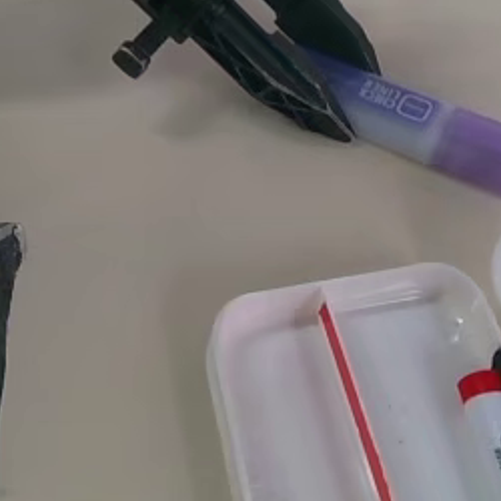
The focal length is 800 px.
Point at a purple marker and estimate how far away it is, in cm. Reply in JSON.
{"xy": [459, 143], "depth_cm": 29.5}
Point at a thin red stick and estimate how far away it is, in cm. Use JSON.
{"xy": [325, 315], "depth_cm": 25.6}
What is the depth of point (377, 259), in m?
0.275
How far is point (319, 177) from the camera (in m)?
0.298
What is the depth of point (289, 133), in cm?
31.1
